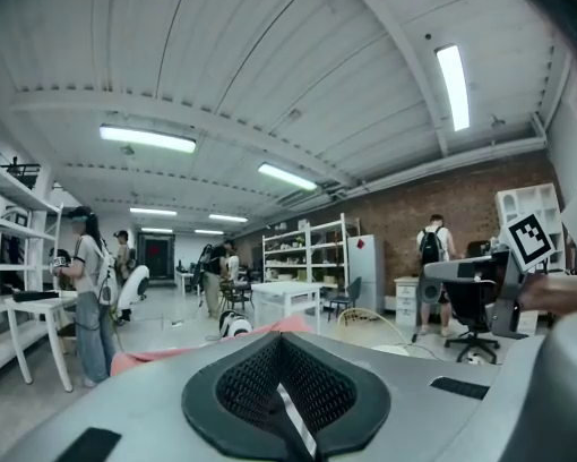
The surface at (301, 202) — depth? Roughly 426 centimeters.
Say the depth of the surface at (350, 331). About 235 centimeters from the camera.
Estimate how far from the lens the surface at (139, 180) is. Depth: 294 centimeters.
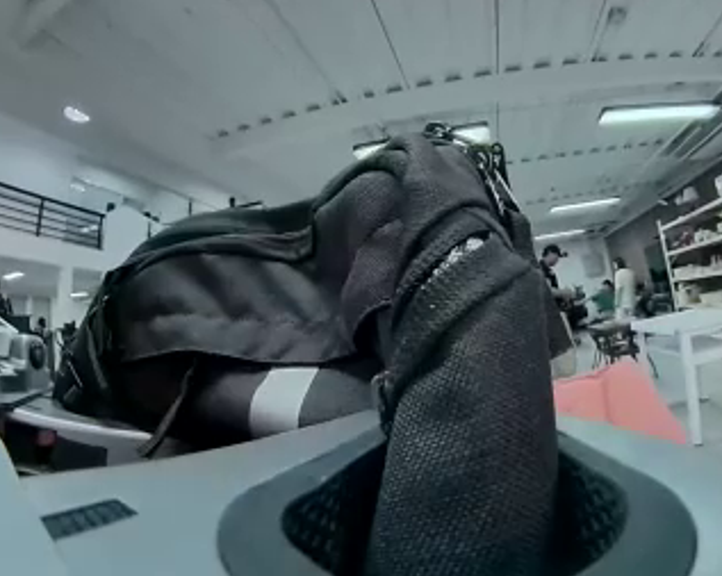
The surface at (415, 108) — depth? Roughly 250 centimeters.
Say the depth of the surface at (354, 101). About 267 centimeters from the camera.
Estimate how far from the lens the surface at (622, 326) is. Depth: 316 centimeters.
